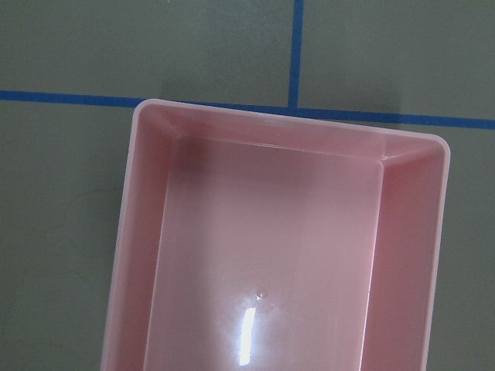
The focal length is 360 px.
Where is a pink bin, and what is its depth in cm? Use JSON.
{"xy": [279, 237], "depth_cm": 37.4}
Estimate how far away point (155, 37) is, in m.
0.379
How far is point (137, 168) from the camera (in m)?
0.284
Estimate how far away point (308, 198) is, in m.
0.375
